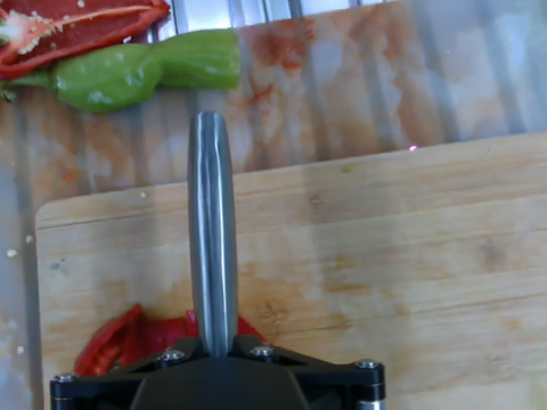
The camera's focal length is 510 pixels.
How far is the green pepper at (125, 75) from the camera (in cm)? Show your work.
Physical size: about 15.2 cm
Opposite edges: (4, 98), (239, 54)
Size in pixels = sqrt((239 - 4)^2 + (98 - 54)^2) = 239 px
Depth = focal length * physical size / size in pixels = 510 * 15.2 / 239 = 32.4 cm
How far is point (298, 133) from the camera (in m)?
0.339
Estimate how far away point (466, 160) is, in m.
0.308
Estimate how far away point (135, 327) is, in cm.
30.3
